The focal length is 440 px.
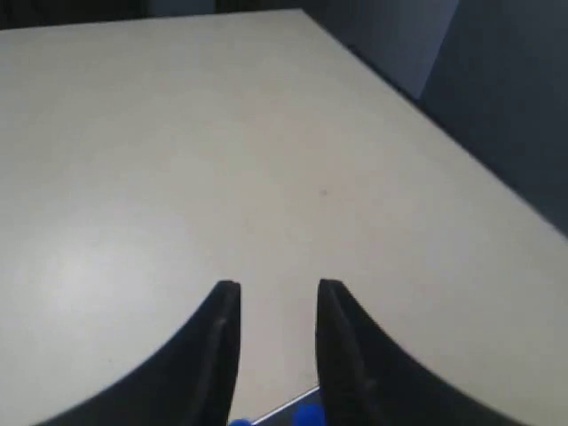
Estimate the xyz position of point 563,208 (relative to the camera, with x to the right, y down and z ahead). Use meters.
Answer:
(0.459, 0.023, 0.723)

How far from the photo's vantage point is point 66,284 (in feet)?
1.049

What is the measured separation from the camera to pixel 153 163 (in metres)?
0.427

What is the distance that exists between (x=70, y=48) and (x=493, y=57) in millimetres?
689

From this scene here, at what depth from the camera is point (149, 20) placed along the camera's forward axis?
666 mm

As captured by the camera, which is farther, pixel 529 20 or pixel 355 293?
pixel 529 20

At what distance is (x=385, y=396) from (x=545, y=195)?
0.806 metres

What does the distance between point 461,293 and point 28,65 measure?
1.763 ft

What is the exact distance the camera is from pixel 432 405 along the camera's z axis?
0.211 ft

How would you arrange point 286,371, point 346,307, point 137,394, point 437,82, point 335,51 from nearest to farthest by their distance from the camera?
point 137,394, point 346,307, point 286,371, point 335,51, point 437,82

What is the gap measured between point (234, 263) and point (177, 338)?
26.9 centimetres

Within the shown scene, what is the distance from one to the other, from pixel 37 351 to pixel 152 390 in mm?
264

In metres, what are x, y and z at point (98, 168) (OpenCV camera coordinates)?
(-0.173, -0.024, 0.413)

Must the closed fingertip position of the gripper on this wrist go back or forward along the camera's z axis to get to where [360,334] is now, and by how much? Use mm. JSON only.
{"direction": "back", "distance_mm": 32}

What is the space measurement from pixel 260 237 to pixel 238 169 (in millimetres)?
91

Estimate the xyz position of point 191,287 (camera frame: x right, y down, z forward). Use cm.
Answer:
(-6.9, 7.1, 33.0)

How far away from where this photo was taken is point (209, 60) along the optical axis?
595mm

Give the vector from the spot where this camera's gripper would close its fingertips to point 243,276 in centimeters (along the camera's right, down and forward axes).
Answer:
(-3.0, 3.3, 22.4)

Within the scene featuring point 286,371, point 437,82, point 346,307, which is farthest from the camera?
point 437,82

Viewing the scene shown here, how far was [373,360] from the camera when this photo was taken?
0.078 metres

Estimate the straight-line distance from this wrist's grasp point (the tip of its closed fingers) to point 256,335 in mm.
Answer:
202

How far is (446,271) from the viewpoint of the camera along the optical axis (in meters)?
0.374

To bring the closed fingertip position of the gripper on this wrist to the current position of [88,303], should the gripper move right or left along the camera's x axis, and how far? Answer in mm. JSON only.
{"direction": "left", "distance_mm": 137}

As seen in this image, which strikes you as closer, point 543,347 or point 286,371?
point 286,371

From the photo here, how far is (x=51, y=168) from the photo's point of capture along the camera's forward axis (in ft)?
1.330

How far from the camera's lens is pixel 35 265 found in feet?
1.077
